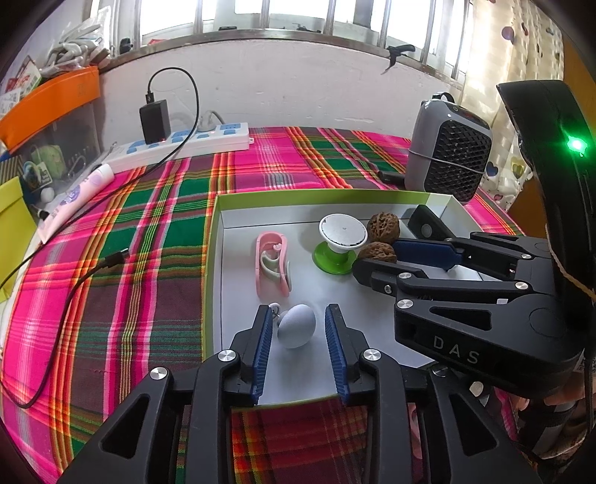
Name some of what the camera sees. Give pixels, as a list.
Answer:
- green-rimmed tray (214, 238)

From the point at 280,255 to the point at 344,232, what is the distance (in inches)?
1.79

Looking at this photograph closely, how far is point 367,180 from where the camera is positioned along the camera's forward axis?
27.2 centimetres

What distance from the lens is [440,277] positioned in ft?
0.566

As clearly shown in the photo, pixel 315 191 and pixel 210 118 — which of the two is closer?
pixel 315 191

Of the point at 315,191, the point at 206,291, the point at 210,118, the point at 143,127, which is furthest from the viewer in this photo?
the point at 210,118

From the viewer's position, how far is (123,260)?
156mm

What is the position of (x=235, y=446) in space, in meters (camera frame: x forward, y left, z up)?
(0.084, 0.033, -0.100)

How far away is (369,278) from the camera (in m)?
0.144

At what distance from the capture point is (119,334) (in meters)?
0.116

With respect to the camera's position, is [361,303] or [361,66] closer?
[361,303]

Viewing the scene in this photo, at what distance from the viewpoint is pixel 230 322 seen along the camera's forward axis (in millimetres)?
133

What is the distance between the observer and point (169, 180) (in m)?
0.248

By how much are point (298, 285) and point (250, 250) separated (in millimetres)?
48

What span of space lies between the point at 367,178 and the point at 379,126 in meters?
0.341

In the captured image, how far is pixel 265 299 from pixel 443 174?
0.780 ft

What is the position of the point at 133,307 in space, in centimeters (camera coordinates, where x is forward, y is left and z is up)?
(13.2, 11.9, -3.9)

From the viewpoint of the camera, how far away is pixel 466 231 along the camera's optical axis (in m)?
0.191
